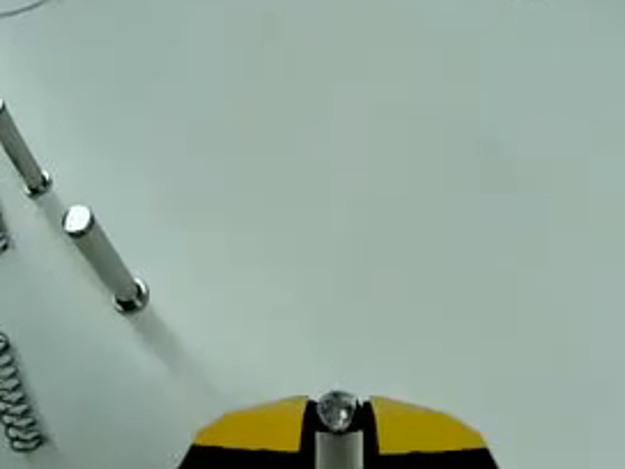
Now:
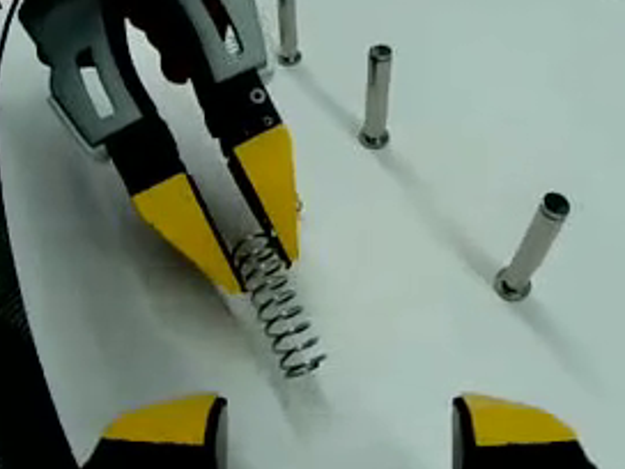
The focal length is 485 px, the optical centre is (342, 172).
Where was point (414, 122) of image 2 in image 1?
[178, 260]
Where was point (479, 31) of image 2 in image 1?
[270, 78]
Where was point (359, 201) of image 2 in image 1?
[117, 402]
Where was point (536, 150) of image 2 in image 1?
[347, 264]
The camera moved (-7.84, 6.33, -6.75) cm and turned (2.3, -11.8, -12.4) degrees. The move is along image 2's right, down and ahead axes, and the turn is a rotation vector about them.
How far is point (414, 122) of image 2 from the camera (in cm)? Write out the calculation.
Match in image 1: (178, 260)
Lens distortion: too large to triangulate
Depth by eye ≈ 27.7 cm
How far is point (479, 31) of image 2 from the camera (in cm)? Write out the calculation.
Match in image 1: (270, 78)
Lens distortion: too large to triangulate
Depth by eye ≈ 35.3 cm
